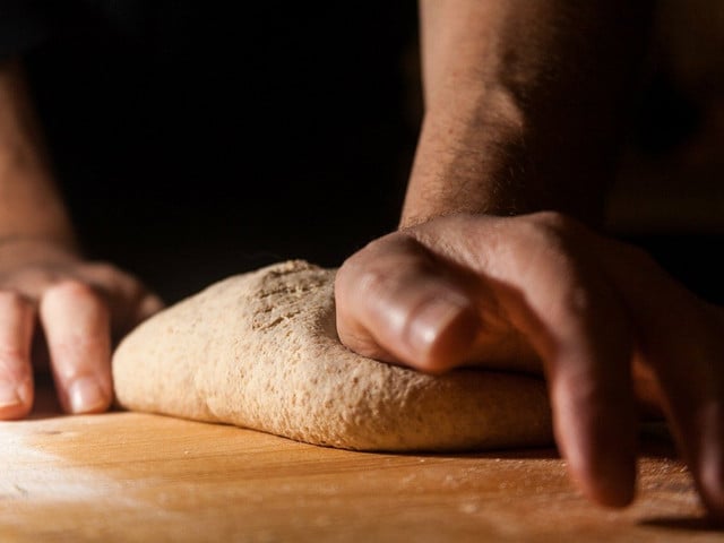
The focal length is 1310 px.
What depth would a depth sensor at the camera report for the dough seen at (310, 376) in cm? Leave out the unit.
39.6
